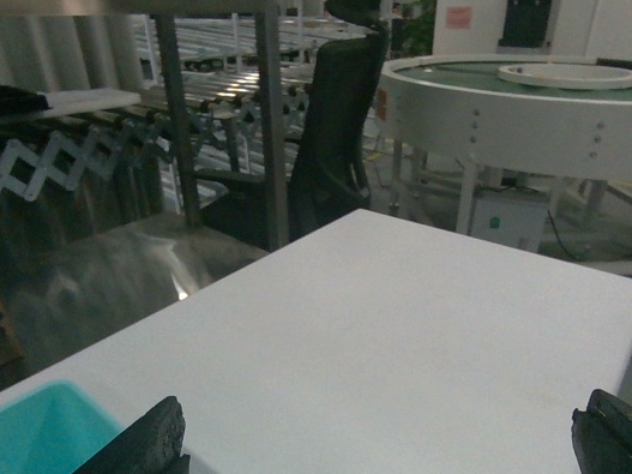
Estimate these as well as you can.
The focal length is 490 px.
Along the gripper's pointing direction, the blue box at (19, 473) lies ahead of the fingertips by 14.7 cm.
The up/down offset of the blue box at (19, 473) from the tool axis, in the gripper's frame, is 20.2 cm down.
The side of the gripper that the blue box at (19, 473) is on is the left.
